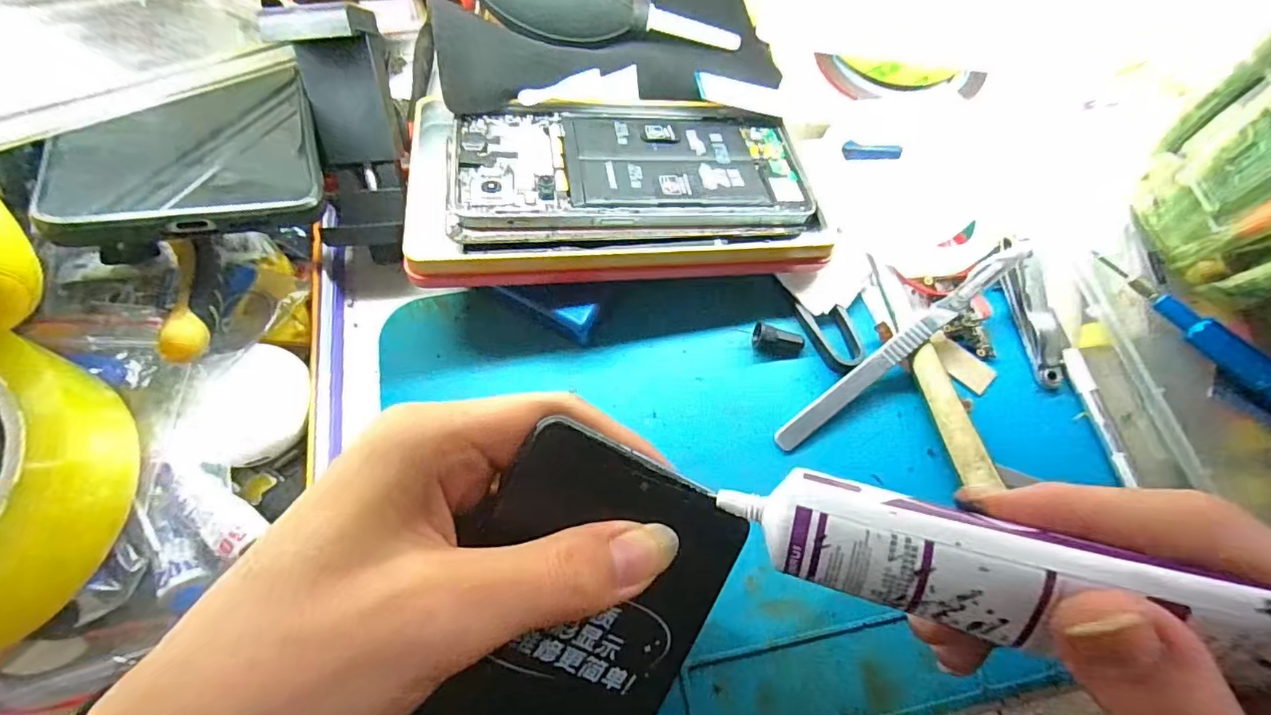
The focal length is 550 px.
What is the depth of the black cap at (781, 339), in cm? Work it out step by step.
Edge pixels: (752, 334), (802, 351)
Physical size across the line of sight ~ 2.3 cm
Size in pixels = sqrt((802 - 752)**2 + (351 - 334)**2) = 53 px
Depth = focal length * physical size / size in pixels = 550 * 2.3 / 53 = 23.9 cm
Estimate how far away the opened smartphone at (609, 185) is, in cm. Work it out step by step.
Edge pixels: (448, 180), (803, 166)
Physical size across the line of sight ~ 15.8 cm
Size in pixels = sqrt((803 - 448)**2 + (180 - 166)**2) = 355 px
Depth = focal length * physical size / size in pixels = 550 * 15.8 / 355 = 24.5 cm
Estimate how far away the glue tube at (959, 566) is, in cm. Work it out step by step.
Edge pixels: (719, 507), (1270, 646)
Physical size across the line of sight ~ 14.0 cm
Size in pixels = sqrt((1270 - 719)**2 + (646 - 507)**2) = 568 px
Depth = focal length * physical size / size in pixels = 550 * 14.0 / 568 = 13.6 cm
